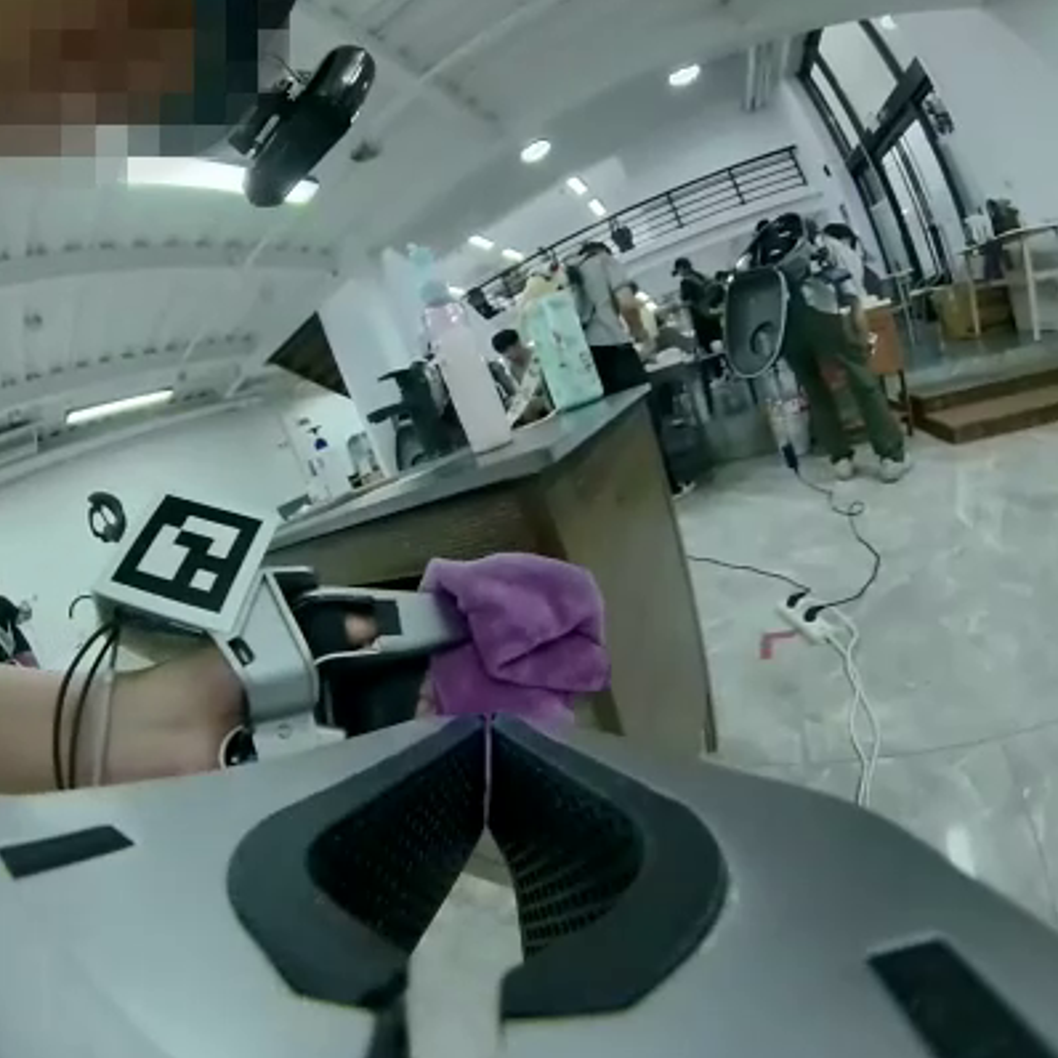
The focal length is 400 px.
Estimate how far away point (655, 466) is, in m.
0.536
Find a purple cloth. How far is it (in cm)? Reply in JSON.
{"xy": [532, 655], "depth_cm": 20.3}
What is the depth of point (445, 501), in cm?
26.5
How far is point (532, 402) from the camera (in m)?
0.635
